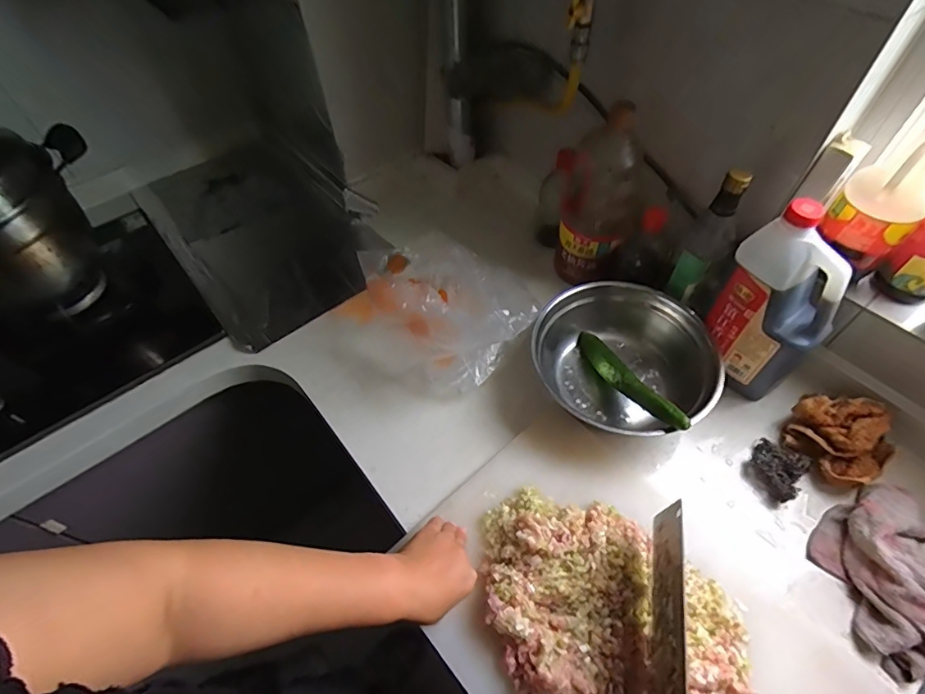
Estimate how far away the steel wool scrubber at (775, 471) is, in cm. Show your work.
Edge pixels: (753, 446), (808, 472)
Real size ~ 8.0 cm
Apparent size = sqrt((808 - 753)**2 + (472 - 446)**2) = 61 px
Focal length ~ 470 px
Depth = focal length * real size / apparent size = 470 * 8.0 / 61 = 61.6 cm
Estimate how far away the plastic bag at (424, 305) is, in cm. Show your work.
Edge pixels: (361, 253), (517, 337)
Real size ~ 27.0 cm
Apparent size = sqrt((517 - 361)**2 + (337 - 253)**2) = 177 px
Depth = focal length * real size / apparent size = 470 * 27.0 / 177 = 71.7 cm
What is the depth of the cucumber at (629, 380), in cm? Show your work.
Edge pixels: (577, 337), (684, 430)
Real size ~ 19.8 cm
Apparent size = sqrt((684 - 577)**2 + (430 - 337)**2) = 142 px
Depth = focal length * real size / apparent size = 470 * 19.8 / 142 = 65.5 cm
